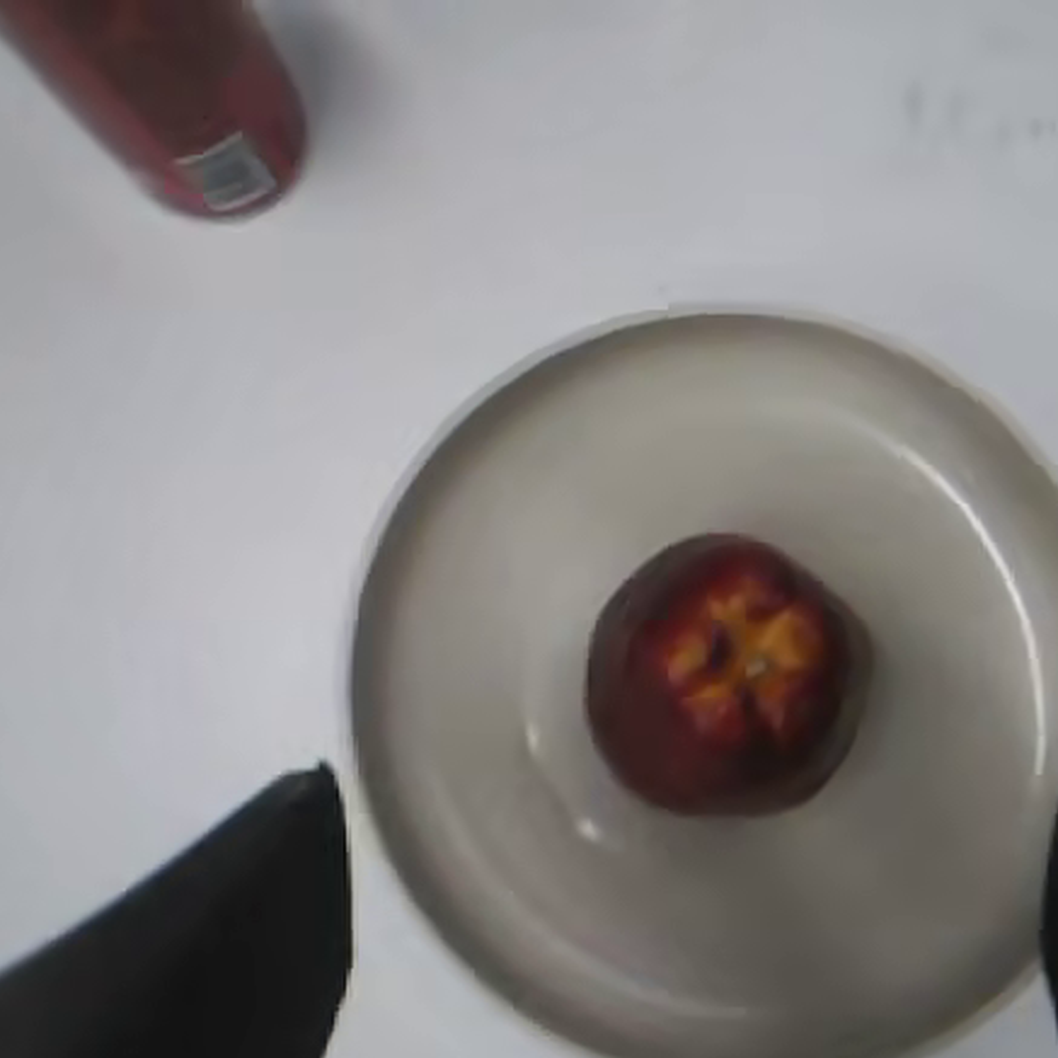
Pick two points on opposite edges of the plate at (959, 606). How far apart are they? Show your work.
Physical size ≈ 20.4 cm
Edges: (580, 1045), (878, 343)
Size in the image = √((878 - 580)² + (1045 - 343)²) = 763 px
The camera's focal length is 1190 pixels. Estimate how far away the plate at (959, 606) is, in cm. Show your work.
Distance = focal length × physical size / size in the image = 1190 × 20.4 / 763 = 31.8 cm
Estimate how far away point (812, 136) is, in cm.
38.0
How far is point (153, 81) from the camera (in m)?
0.297
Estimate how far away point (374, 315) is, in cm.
37.1
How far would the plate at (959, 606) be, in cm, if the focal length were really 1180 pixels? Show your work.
Distance = focal length × physical size / size in the image = 1180 × 20.4 / 763 = 31.5 cm
